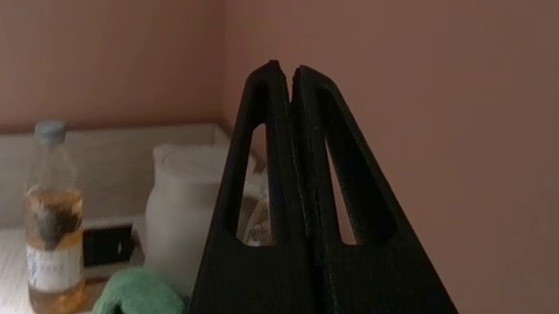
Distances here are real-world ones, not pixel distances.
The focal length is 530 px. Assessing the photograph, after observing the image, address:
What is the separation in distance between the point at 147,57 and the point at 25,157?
0.755 feet

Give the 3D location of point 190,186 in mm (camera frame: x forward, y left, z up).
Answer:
(565, 95, -31)

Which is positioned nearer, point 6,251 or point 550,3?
point 550,3

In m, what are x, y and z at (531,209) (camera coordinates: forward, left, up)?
(0.321, -0.147, -0.030)

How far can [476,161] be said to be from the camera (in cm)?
35.5

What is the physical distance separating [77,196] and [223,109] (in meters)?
0.32

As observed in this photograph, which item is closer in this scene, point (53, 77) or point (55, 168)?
point (55, 168)

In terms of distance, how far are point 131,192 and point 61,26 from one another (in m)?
0.28

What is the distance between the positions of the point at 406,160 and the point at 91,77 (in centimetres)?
52.7

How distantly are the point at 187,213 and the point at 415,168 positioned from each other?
26.5 cm

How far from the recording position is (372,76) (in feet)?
1.48

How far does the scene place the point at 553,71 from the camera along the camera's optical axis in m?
0.29

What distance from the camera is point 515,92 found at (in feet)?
1.05

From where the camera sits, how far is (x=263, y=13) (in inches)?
25.72

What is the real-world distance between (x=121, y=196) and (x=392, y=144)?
0.54 m

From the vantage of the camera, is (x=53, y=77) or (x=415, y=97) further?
(x=53, y=77)

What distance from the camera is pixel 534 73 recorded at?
0.30 m

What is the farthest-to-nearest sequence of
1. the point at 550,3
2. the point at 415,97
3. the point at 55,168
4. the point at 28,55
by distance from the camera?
the point at 28,55 > the point at 55,168 > the point at 415,97 > the point at 550,3

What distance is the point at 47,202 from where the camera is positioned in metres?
0.57

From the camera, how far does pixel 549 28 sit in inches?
11.51

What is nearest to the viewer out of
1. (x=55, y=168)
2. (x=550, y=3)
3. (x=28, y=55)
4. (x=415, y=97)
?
(x=550, y=3)

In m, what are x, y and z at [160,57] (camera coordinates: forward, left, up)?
(0.793, 0.182, 0.153)

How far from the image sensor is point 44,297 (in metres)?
0.61
